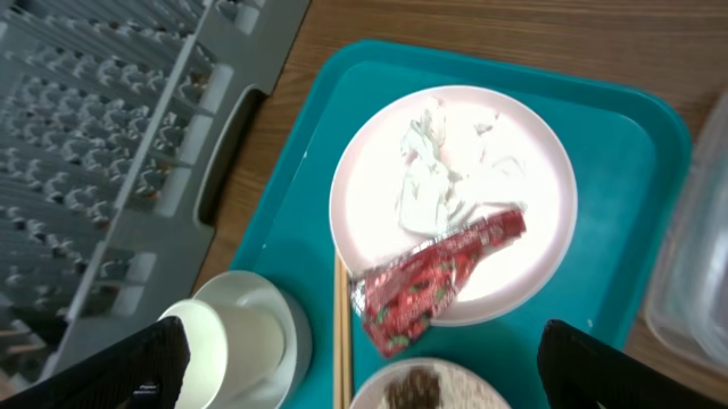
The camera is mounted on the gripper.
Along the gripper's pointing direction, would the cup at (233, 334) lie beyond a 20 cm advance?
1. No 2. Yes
1

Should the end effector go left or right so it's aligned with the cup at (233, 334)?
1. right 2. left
2

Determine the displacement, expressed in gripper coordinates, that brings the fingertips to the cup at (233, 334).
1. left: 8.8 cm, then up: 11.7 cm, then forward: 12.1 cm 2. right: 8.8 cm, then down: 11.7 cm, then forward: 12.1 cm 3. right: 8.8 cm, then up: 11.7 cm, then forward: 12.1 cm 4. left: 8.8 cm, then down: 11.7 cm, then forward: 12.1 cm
4

